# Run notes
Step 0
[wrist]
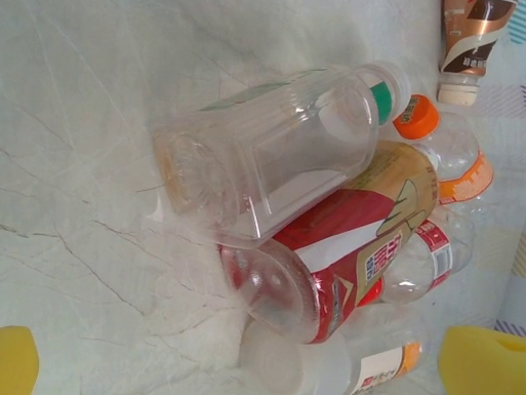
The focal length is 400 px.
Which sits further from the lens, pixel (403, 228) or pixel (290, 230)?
pixel (403, 228)
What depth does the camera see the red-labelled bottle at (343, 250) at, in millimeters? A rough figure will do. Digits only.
192
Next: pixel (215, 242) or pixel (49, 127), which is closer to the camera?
pixel (49, 127)
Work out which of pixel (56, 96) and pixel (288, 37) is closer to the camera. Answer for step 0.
pixel (56, 96)
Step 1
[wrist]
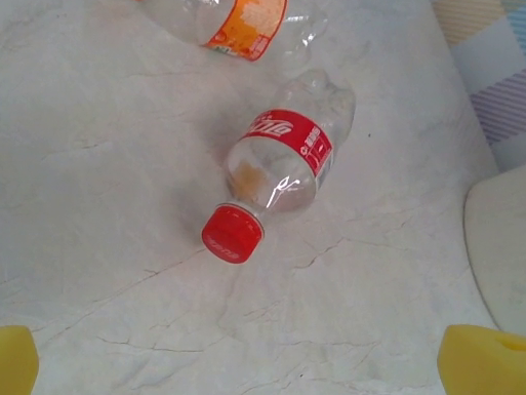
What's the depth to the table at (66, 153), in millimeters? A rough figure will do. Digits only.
208
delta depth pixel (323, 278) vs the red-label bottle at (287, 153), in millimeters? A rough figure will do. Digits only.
70
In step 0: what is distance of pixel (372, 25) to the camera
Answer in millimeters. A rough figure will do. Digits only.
303
